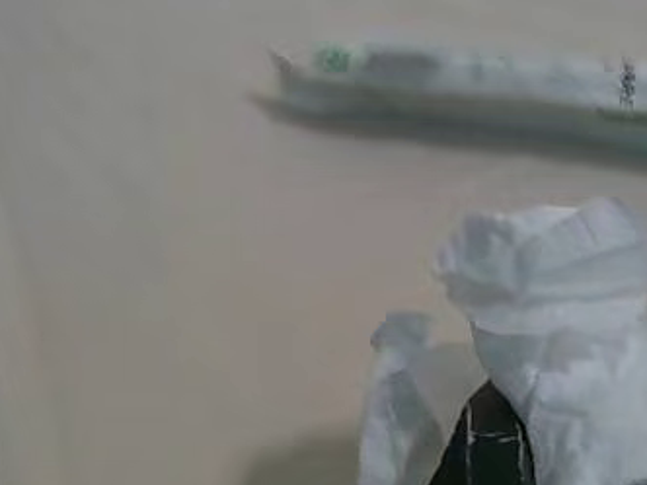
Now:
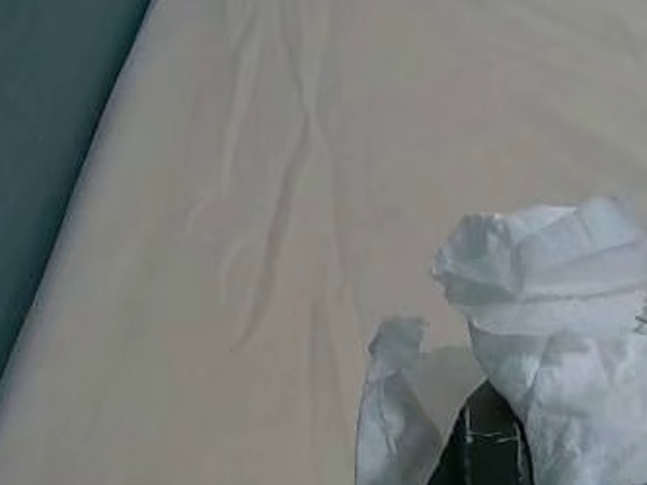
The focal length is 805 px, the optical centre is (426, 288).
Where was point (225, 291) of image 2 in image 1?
out of view
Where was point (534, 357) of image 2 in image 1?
moved
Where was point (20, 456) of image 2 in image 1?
out of view
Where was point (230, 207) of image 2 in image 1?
out of view
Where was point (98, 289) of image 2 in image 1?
out of view
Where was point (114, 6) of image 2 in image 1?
out of view
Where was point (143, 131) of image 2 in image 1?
out of view
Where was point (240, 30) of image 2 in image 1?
out of view
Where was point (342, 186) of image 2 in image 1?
out of view
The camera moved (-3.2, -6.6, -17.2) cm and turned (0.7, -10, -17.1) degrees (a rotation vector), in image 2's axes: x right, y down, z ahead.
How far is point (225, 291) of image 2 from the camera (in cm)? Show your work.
Match in image 1: out of view, so can't triangulate
Depth ~ 41.0 cm
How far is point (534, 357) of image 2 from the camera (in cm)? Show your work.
Match in image 1: it moved, so can't triangulate
Depth ~ 9.0 cm
